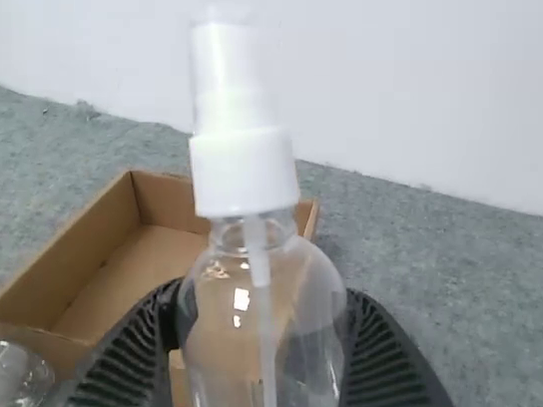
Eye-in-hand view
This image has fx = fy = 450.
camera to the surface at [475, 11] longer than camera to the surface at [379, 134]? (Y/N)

N

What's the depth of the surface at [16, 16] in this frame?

55.0 cm

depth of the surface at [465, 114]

41.0 cm

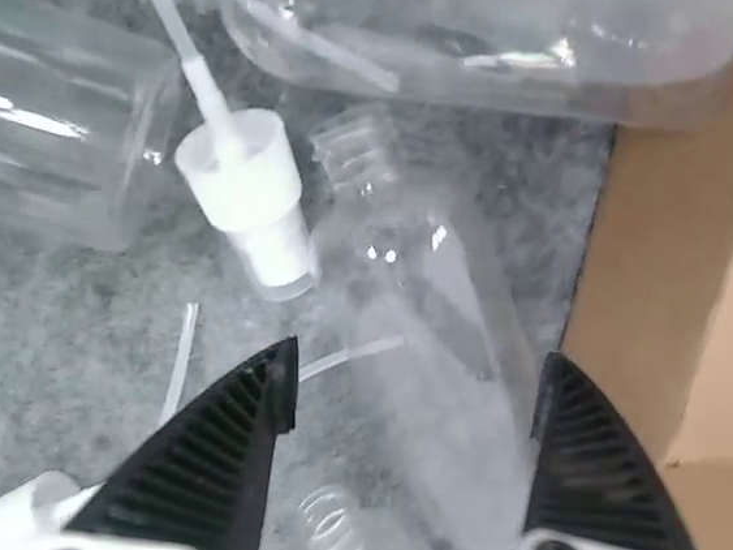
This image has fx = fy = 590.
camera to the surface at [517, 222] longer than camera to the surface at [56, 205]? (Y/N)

Y

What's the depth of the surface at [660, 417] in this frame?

13.6 cm

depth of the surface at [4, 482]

16.4 cm

